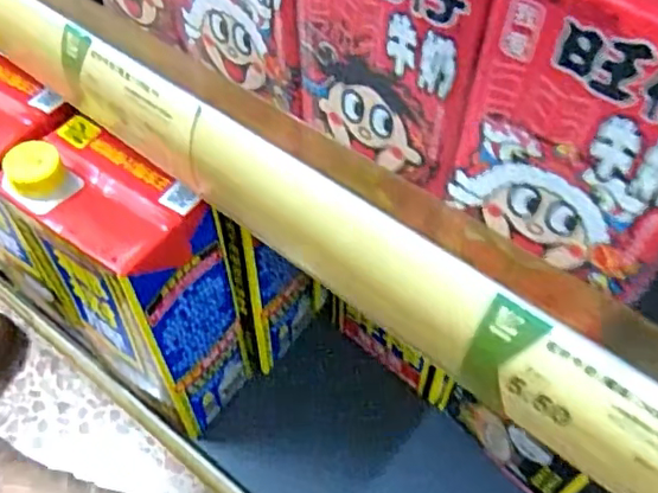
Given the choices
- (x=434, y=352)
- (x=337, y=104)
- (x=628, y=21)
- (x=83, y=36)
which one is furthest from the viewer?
(x=83, y=36)

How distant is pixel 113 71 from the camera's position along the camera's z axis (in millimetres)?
229

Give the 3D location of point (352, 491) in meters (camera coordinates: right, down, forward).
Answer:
(0.015, 0.159, 0.434)

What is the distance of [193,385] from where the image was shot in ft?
1.251

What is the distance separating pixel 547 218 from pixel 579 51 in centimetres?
4.3

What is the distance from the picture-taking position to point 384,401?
45.3cm

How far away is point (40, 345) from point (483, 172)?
1.883 ft

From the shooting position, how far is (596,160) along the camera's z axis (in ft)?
0.442

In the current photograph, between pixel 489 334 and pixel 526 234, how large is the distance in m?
0.031

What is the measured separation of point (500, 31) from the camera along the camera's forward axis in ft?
0.426

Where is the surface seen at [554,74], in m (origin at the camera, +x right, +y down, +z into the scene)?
(0.043, -0.033, 0.129)

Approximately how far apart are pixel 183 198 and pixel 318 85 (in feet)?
0.455

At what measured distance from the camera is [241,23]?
0.600 feet

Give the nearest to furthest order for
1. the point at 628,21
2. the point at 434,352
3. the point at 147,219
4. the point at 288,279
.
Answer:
the point at 628,21, the point at 434,352, the point at 147,219, the point at 288,279

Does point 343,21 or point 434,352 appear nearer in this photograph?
point 343,21

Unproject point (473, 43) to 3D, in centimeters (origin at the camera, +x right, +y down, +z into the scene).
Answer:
(2.9, -4.1, 13.5)

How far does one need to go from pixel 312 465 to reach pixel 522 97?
0.353 m

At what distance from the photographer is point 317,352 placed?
46.3cm

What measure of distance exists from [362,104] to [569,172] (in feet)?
0.179

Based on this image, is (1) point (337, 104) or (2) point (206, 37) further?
(2) point (206, 37)

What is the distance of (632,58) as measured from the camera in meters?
0.116

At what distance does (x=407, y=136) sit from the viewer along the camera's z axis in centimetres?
16.6

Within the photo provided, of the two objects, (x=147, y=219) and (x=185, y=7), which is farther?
(x=147, y=219)
